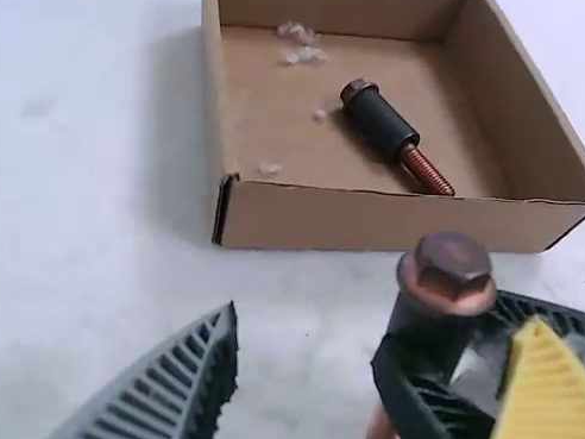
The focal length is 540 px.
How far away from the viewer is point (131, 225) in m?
0.238

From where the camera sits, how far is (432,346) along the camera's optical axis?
129 millimetres

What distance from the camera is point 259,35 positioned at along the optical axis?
34.0 cm

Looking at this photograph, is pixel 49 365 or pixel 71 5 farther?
pixel 71 5

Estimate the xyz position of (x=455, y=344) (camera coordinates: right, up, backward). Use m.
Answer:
(0.038, -0.029, -0.128)

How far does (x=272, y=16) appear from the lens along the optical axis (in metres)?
0.337

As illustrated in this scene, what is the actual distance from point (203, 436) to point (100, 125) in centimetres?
20.9

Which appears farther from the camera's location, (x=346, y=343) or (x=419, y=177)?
(x=419, y=177)

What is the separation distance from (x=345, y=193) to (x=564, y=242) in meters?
0.125

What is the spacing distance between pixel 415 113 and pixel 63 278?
213 millimetres

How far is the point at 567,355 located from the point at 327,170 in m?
0.186

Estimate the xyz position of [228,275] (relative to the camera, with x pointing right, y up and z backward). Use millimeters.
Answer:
(-28, -24, -232)

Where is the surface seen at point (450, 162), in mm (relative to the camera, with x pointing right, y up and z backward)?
(86, 31, -298)

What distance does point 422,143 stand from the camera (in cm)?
30.4

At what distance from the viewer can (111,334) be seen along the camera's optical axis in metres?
0.206

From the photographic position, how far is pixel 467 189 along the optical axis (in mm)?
287

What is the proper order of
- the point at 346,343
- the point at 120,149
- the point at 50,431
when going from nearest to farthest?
the point at 50,431 → the point at 346,343 → the point at 120,149

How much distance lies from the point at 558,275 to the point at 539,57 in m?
0.171

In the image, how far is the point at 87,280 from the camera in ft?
0.716

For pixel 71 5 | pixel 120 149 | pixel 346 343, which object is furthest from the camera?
pixel 71 5

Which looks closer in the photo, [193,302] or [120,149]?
[193,302]

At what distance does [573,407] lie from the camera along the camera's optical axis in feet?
0.307
